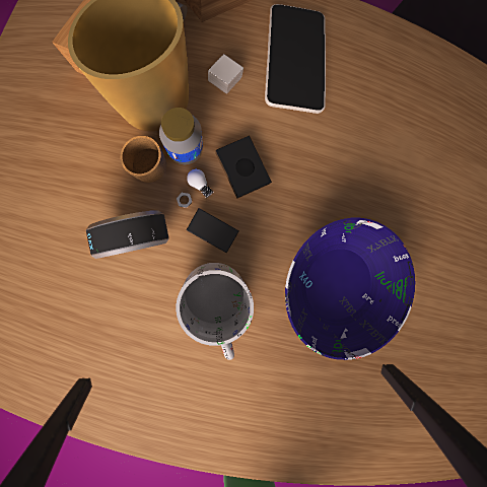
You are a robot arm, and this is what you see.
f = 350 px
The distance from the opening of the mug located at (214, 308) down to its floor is 7.2 centimeters.
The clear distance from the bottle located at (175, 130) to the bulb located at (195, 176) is 1.0 centimeters.
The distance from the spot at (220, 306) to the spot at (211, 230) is 9.0 centimeters.
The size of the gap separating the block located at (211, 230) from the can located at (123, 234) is 2.3 centimeters.
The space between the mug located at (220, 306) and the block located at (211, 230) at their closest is 1.4 centimeters.
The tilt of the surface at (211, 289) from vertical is 90 deg.
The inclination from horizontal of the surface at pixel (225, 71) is 0 deg.
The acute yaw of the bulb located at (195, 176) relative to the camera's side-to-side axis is 51 deg.
